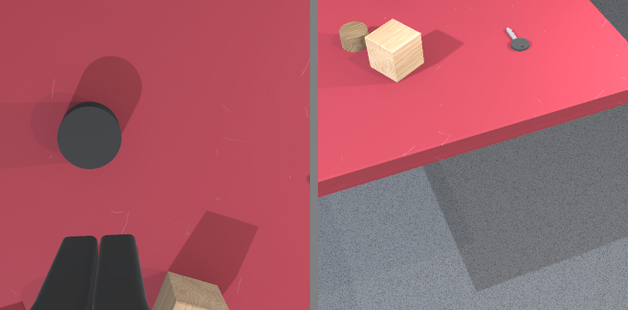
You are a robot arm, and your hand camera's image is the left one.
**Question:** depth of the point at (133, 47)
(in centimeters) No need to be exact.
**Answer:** 36

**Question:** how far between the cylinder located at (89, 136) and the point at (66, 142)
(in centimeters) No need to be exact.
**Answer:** 2

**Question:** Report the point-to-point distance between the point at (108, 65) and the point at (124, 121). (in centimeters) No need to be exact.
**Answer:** 5

